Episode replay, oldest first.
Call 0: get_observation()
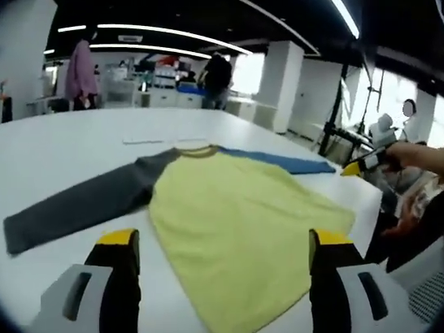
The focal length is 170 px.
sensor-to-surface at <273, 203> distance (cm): 31
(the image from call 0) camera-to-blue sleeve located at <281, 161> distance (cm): 52
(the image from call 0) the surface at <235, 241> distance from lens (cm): 22
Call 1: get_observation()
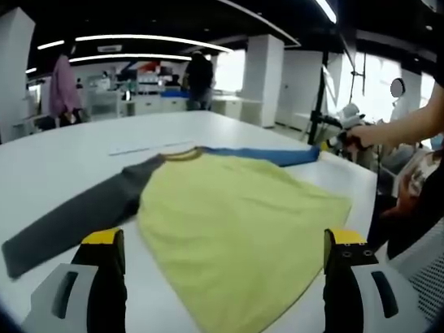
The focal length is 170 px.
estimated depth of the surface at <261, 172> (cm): 40
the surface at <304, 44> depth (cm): 359
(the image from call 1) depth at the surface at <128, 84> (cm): 440
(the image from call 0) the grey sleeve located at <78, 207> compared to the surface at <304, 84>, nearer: grey sleeve located at <78, 207>
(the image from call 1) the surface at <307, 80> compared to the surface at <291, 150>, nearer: surface at <291, 150>
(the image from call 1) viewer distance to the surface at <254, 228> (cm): 24
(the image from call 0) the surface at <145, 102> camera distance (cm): 211
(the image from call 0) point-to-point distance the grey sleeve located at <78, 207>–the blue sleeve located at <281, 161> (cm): 53
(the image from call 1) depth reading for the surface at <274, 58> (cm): 370
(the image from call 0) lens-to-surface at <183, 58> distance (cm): 496
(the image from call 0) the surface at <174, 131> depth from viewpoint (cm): 63
